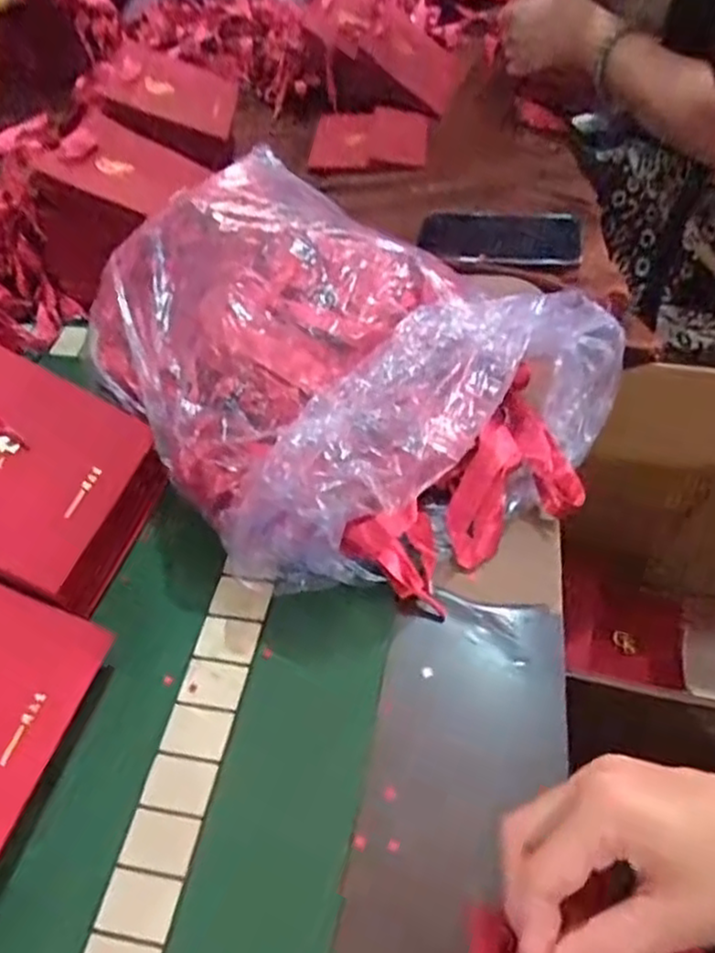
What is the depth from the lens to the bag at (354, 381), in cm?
53.9
